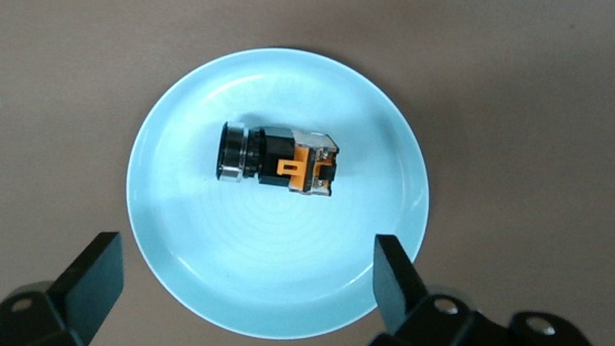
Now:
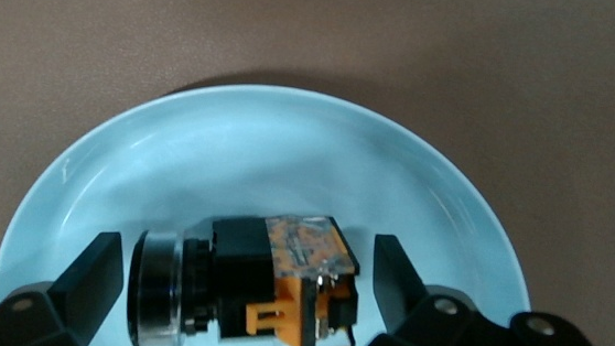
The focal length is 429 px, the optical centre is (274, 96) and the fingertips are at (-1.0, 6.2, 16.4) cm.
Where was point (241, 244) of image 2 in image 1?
[278, 132]
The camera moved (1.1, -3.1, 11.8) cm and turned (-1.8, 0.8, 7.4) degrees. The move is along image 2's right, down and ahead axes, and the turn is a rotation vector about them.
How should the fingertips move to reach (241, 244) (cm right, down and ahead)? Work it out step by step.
Same point in image 1: (278, 132)
Lens distortion: small
Corrected for the turn = (278, 132) rotated by (1.8, -0.8, -7.4) degrees = (276, 118)
Shift in y = 118 − 244 = -126 px
Pixels from centre = 118 − 96 = 22 px
Depth = (focal length × move down − pixels from centre × move ahead) ÷ shift = (429 × (-3.1) − 22 × 11.8) ÷ (-126) = (-1329.9 − 259.6) ÷ (-126) = -1589.5 ÷ (-126) = 12.6 cm
Right of the camera = (x − centre x) × depth ÷ focal length = (241 − 274) × 12.6 ÷ 429 = -1.0 cm
Down from the camera = (y − centre y) × depth ÷ focal length = (244 − 96) × 12.6 ÷ 429 = 4.3 cm
Offset = (right, down, depth) − fingertips = (-1.0, 4.3, 12.6) − (-1.0, 6.2, 16.4) = (0.0, -1.9, -3.8) cm
Between the fingers? no
